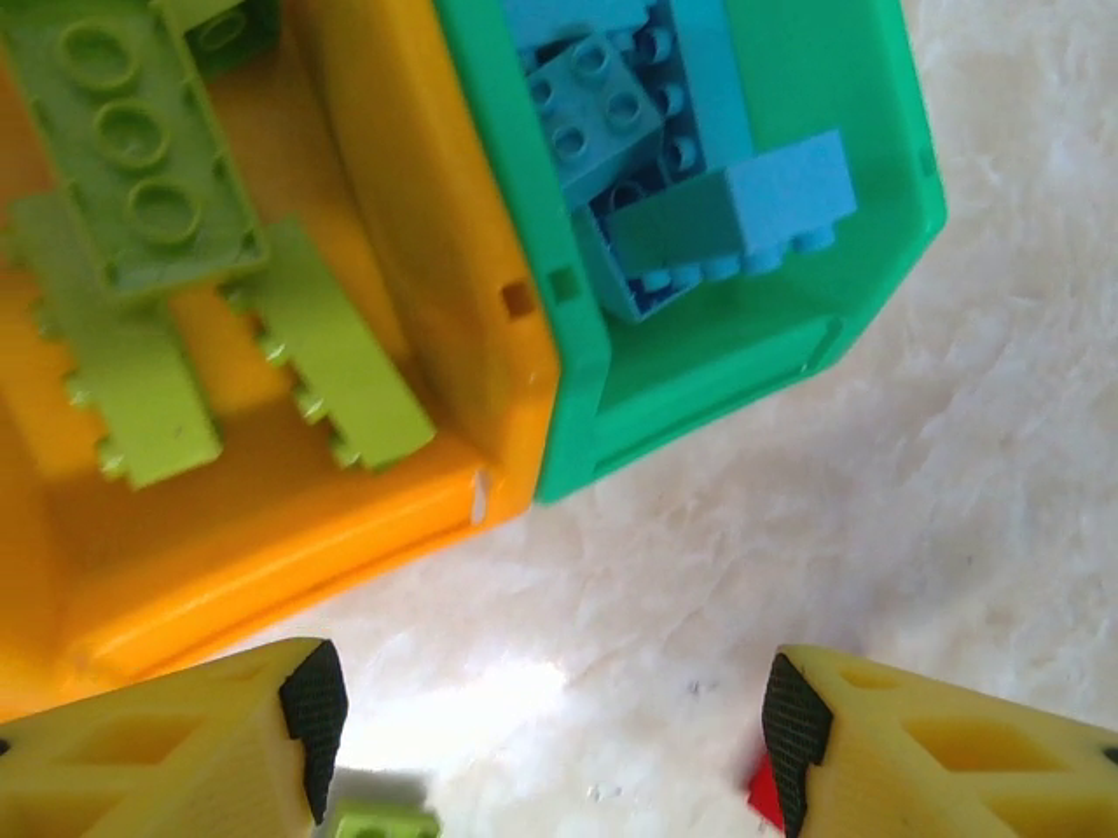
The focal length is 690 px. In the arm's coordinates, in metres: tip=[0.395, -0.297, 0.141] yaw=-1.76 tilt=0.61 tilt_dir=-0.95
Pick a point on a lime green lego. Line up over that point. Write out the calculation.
Lime green lego: at (351, 384)
Where the gripper would land: (401, 551)
Offset right in the image: about -0.012 m
Offset up in the image: about 0.041 m
Image right, in the arm's axes = (cos(yaw), sin(yaw)) = (cos(-1.76), sin(-1.76)) = (-0.188, -0.982)
Image up, in the arm's axes = (-sin(yaw), cos(yaw)) = (0.982, -0.188)
Move = offset right * image right + offset up * image up = -0.012 * (-0.188, -0.982) + 0.041 * (0.982, -0.188) = (0.043, 0.004) m
Goal = tip + move = (0.395, -0.297) + (0.043, 0.004) = (0.438, -0.293) m
Length of the move = sqrt(0.043^2 + 0.004^2) = 0.043 m
Lined up already (within 0.02 m)? 0.043 >= 0.02, so no
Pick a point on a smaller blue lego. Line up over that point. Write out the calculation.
Smaller blue lego: at (603, 126)
Where the gripper would land: (401, 551)
Offset right in the image: about 0.048 m
Offset up in the image: about 0.108 m
Image right, in the arm's axes = (cos(yaw), sin(yaw)) = (cos(-1.76), sin(-1.76)) = (-0.188, -0.982)
Image up, in the arm's axes = (-sin(yaw), cos(yaw)) = (0.982, -0.188)
Move = offset right * image right + offset up * image up = 0.048 * (-0.188, -0.982) + 0.108 * (0.982, -0.188) = (0.097, -0.067) m
Goal = tip + move = (0.395, -0.297) + (0.097, -0.067) = (0.492, -0.364) m
Length of the move = sqrt(0.097^2 + (-0.067)^2) = 0.118 m
Lined up already (within 0.02 m)? 0.118 >= 0.02, so no
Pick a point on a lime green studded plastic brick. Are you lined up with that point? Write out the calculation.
Lime green studded plastic brick: at (107, 77)
Where the gripper would land: (401, 551)
Offset right in the image: about -0.061 m
Offset up in the image: about 0.102 m
Image right, in the arm's axes = (cos(yaw), sin(yaw)) = (cos(-1.76), sin(-1.76)) = (-0.188, -0.982)
Image up, in the arm's axes = (-sin(yaw), cos(yaw)) = (0.982, -0.188)
Move = offset right * image right + offset up * image up = -0.061 * (-0.188, -0.982) + 0.102 * (0.982, -0.188) = (0.112, 0.041) m
Goal = tip + move = (0.395, -0.297) + (0.112, 0.041) = (0.507, -0.256) m
Length of the move = sqrt(0.112^2 + 0.041^2) = 0.119 m
Lined up (within 0.02 m)? 0.119 >= 0.02, so no
